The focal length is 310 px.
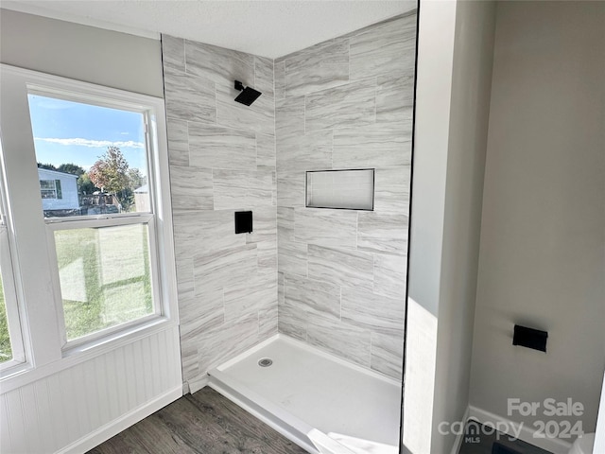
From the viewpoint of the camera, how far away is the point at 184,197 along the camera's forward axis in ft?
7.32

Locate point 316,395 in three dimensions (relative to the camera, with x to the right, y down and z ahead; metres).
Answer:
(0.10, 1.22, 2.24)

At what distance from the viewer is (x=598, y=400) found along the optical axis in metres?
1.68

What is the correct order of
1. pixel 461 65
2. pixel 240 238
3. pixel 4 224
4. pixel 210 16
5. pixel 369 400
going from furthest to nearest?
pixel 240 238, pixel 369 400, pixel 210 16, pixel 4 224, pixel 461 65

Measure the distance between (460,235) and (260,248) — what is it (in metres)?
1.74

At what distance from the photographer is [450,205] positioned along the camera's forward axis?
4.23ft

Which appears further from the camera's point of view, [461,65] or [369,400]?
[369,400]

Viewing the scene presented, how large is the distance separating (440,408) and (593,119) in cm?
162

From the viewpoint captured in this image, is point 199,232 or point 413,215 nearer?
point 413,215

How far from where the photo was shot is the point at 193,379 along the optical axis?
239 centimetres

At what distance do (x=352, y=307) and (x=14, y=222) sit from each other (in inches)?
85.6

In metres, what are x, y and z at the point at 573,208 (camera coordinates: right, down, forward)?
(1.44, -0.10, 1.66)

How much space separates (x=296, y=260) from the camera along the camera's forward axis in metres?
2.82

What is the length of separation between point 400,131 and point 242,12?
1216 mm

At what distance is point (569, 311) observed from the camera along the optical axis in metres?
1.71

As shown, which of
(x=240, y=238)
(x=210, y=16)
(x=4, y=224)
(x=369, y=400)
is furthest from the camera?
(x=240, y=238)

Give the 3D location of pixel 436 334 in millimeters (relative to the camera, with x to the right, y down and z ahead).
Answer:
(553, 444, 1286)

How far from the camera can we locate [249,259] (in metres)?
2.72

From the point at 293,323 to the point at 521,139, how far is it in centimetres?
225

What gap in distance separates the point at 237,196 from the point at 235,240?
370mm

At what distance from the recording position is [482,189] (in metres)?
1.88

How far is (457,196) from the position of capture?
1366 millimetres

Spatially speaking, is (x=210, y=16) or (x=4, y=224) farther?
(x=210, y=16)
